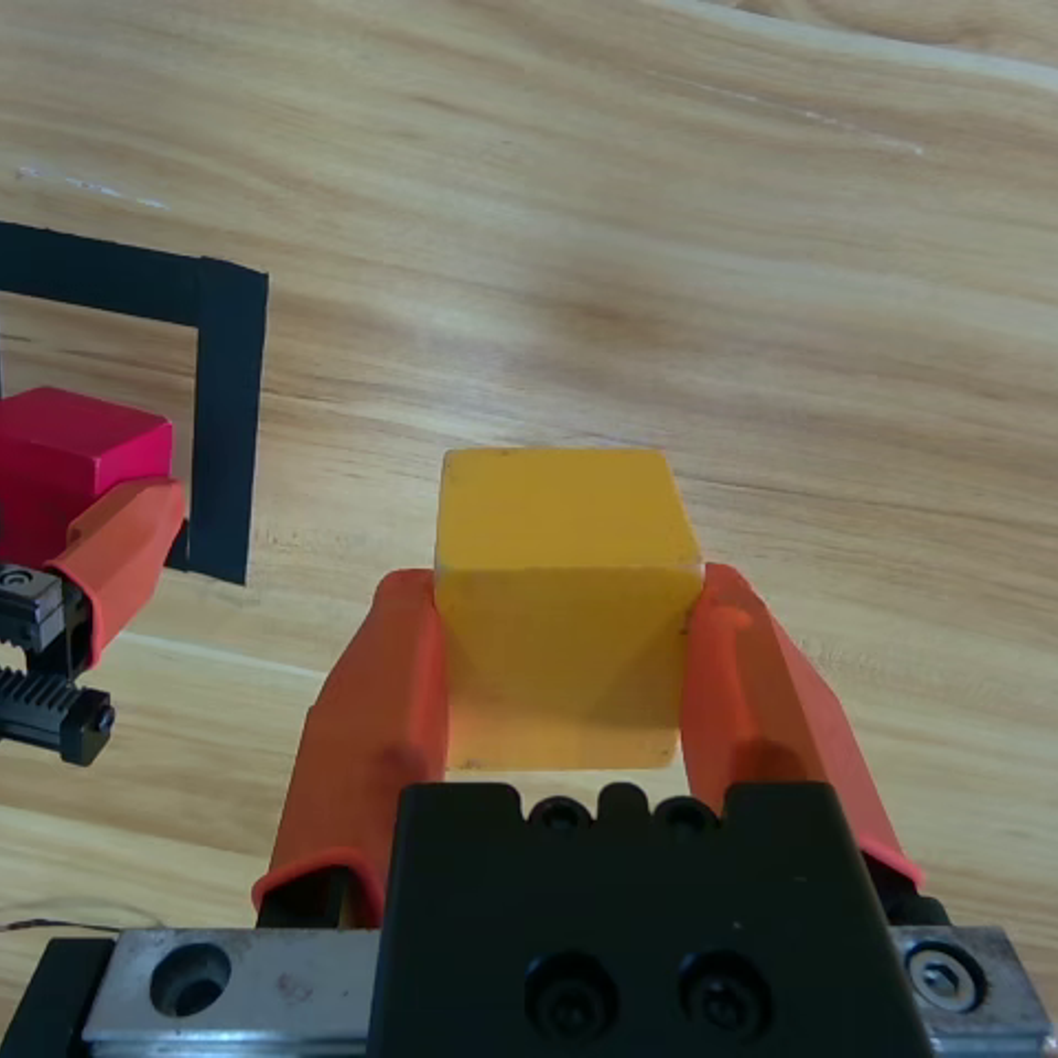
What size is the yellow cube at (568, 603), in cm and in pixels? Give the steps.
True span ≈ 5.5 cm
Edges: (568, 450), (568, 768)
Span in the image = 768 - 450 = 318 px
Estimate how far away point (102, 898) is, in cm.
35.2
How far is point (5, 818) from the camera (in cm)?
33.9
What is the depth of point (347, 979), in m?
0.075
